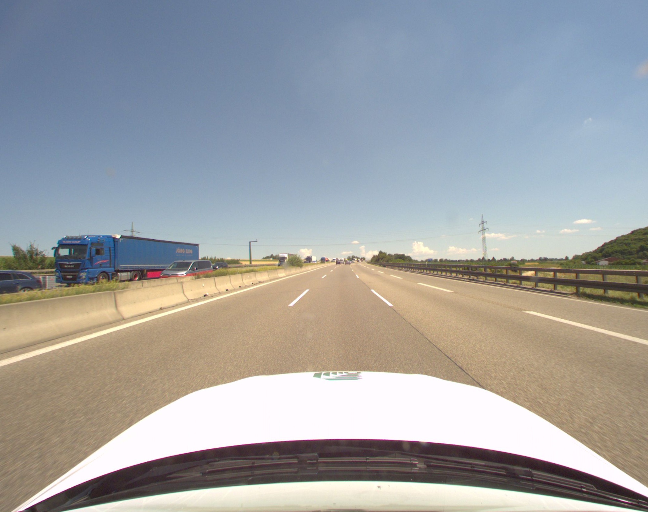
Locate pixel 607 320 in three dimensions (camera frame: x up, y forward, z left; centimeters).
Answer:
(-158, 709, -705)

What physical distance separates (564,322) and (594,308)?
333cm

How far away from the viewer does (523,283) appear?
16.8 meters

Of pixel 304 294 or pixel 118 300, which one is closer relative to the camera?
pixel 118 300

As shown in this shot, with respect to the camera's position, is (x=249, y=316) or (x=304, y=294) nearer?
(x=249, y=316)

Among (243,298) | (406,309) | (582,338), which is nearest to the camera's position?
(582,338)

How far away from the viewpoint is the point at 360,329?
656 centimetres

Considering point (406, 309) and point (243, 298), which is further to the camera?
point (243, 298)

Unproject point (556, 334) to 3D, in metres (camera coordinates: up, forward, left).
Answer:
(-1.58, 5.79, -4.70)

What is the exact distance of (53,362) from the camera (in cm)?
479

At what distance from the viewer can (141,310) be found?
895 centimetres

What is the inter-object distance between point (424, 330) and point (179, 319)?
6269 millimetres

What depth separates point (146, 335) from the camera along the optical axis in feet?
20.9

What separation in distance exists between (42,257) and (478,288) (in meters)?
39.3

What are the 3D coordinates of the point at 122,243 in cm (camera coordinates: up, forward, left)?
(102, 2496, 1659)

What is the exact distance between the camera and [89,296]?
7387 millimetres

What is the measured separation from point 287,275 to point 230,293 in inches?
686

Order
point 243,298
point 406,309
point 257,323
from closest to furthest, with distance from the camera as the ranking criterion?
point 257,323 → point 406,309 → point 243,298

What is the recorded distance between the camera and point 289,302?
11.4m

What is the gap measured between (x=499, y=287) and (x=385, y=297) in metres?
7.98

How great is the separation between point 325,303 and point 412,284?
34.6 feet

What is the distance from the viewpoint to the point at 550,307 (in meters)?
9.21

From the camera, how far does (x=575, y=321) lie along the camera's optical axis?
7.03 metres
